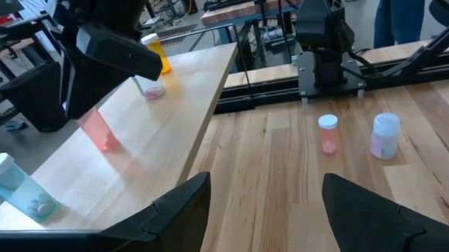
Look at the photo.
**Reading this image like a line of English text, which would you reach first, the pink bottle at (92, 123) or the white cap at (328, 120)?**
The pink bottle.

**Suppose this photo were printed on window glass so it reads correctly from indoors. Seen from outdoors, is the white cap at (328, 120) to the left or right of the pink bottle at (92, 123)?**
Left.

